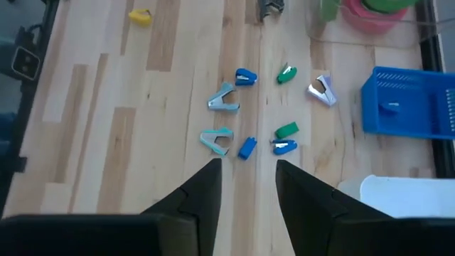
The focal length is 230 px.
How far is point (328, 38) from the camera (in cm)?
45.6
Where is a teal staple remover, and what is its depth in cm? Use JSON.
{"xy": [209, 134], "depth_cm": 39.6}
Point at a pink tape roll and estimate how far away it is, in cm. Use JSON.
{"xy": [357, 14], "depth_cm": 44.8}
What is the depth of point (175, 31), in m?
0.45
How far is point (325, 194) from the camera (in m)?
0.07
